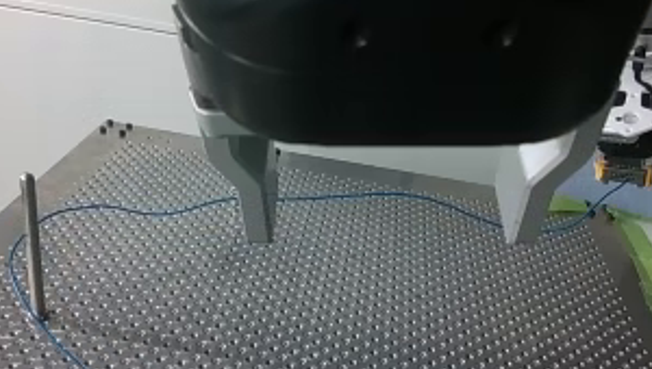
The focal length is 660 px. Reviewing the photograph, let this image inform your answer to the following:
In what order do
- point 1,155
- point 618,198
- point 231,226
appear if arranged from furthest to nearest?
point 1,155 > point 618,198 > point 231,226

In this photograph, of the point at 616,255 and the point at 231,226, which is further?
the point at 616,255

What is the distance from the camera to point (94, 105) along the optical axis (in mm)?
1573

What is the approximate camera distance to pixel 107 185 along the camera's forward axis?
2.942 feet

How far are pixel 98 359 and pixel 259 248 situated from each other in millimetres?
248

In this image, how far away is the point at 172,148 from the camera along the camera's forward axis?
1.023m

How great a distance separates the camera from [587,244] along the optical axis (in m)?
0.930

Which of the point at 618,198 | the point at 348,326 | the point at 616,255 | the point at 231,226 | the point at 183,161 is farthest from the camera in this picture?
the point at 618,198

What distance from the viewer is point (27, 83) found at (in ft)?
5.134

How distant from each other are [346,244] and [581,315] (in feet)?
0.966

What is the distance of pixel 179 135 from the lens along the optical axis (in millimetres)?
1070

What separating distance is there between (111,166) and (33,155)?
0.830 metres

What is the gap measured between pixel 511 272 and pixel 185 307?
0.410 meters

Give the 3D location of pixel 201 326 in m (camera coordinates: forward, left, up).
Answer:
(0.670, 0.126, -0.144)

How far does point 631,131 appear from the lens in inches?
29.22

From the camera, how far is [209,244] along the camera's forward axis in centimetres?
80.5

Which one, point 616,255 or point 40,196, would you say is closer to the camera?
point 40,196

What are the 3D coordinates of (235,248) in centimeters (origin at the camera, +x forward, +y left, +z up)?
(80.3, 10.9, -7.8)

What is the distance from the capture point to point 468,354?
26.91 inches

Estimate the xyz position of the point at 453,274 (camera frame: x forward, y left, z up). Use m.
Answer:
(0.813, -0.158, -0.112)

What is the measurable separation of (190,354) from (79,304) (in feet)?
0.438

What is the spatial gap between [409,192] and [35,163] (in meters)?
1.085

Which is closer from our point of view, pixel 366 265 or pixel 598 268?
pixel 366 265
